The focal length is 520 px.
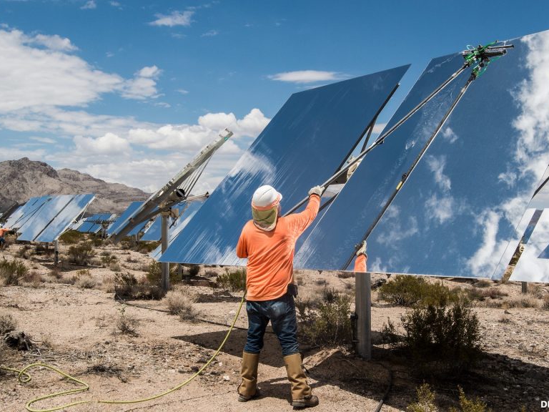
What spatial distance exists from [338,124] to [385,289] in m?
9.30

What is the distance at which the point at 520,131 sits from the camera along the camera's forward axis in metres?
5.67

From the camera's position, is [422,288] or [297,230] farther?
[422,288]

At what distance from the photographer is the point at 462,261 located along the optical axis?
5045mm

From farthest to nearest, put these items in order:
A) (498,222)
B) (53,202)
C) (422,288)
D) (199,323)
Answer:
(53,202) → (422,288) → (199,323) → (498,222)

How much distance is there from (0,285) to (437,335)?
547 inches

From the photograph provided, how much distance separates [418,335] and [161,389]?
387cm

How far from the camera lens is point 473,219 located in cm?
533

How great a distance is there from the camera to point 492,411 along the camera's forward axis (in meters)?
5.98

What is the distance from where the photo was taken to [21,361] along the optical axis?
8092 mm

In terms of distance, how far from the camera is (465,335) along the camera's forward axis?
779 centimetres

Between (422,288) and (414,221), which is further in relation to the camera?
(422,288)

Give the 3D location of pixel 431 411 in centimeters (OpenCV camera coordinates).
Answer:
(157, 205, 509)

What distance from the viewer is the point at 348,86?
9.69 metres

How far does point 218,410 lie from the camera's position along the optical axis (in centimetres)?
625

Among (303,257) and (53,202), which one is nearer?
(303,257)

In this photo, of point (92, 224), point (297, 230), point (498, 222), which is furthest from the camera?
point (92, 224)

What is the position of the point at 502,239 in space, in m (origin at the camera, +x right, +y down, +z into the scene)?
(2.23, 0.33, 4.94)

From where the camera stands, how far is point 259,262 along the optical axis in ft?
20.4

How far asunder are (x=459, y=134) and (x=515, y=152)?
829 mm

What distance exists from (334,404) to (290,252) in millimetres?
1950

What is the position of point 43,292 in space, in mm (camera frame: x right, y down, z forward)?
(-7154, 2673, 16523)

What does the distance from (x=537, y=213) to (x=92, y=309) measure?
1479cm
